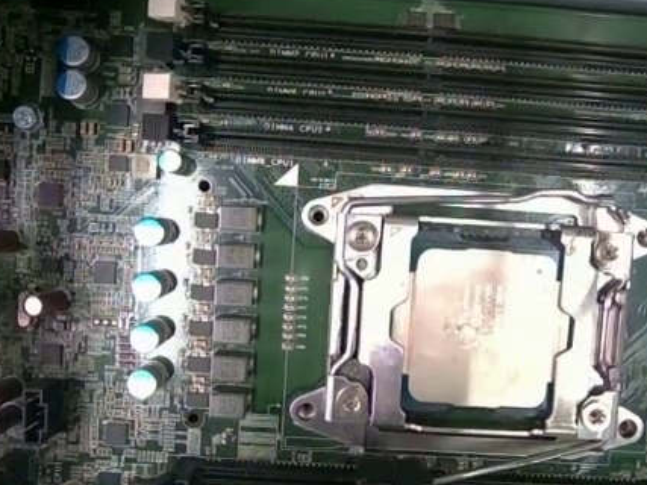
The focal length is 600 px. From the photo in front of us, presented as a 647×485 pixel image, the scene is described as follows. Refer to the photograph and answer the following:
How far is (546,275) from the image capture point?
16.3 cm

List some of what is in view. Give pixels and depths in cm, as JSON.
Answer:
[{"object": "cpu", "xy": [479, 325], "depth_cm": 16.4}, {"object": "motherboard", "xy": [97, 138], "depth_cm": 17.2}]

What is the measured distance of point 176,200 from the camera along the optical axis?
173 millimetres

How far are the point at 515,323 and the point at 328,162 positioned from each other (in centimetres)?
6.9

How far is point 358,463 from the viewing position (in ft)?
0.566

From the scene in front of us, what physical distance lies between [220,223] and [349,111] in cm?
4.8

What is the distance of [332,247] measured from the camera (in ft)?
0.564

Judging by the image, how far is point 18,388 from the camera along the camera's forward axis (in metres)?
0.172

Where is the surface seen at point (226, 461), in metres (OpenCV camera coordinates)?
(-0.028, 0.064, 0.174)

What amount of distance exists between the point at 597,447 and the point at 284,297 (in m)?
0.102

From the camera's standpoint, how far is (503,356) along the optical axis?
0.164 metres

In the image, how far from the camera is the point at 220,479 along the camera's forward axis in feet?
0.563

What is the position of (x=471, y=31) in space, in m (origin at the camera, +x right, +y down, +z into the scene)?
(0.042, -0.060, 0.167)

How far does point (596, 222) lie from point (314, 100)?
0.087 m

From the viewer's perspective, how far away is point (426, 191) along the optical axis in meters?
0.169
